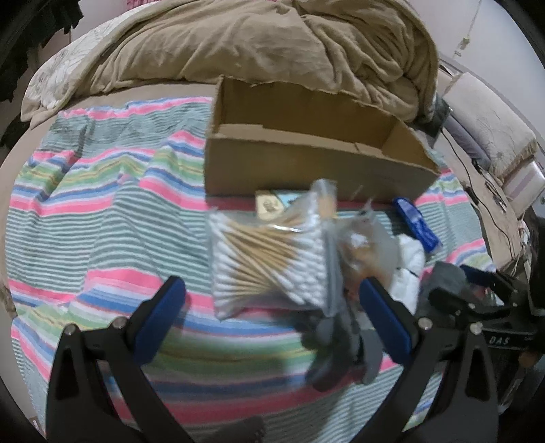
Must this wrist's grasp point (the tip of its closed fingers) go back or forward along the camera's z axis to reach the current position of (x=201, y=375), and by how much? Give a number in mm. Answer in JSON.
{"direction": "back", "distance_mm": 36}

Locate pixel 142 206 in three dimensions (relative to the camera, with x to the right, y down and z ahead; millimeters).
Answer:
(-93, -10, 131)

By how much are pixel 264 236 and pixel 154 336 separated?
0.257 feet

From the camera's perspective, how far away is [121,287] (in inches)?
3.63

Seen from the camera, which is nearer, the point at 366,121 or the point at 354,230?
the point at 354,230

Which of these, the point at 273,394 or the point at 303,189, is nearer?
the point at 273,394

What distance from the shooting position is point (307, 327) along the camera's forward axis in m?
0.153

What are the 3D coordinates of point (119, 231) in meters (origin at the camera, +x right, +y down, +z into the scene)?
(-0.100, 0.007, 0.111)

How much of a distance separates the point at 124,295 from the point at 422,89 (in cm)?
79.6

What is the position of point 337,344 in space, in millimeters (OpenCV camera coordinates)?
(47, 87, 124)

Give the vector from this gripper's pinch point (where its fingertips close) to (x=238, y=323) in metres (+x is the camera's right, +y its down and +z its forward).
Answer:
(-0.023, 0.039, 0.005)

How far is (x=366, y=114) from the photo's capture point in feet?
0.778

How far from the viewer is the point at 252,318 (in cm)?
14.2

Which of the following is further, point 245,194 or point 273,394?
point 245,194

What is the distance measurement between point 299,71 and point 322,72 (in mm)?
53

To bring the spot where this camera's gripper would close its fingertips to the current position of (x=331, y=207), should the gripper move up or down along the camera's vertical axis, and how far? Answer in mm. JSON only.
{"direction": "up", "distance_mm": 43}

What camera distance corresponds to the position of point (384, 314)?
8.1 centimetres

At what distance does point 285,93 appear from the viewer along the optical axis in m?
0.211

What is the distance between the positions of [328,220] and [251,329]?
0.094 m

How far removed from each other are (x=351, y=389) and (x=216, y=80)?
0.530 metres

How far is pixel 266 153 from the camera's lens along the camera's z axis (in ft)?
0.456

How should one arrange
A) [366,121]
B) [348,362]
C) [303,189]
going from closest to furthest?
[348,362] → [303,189] → [366,121]

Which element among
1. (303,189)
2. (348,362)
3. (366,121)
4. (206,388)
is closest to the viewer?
(206,388)

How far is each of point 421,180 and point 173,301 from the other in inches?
9.73

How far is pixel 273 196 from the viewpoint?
0.167m

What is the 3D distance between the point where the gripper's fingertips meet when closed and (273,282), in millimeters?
16

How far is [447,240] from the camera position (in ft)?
0.695
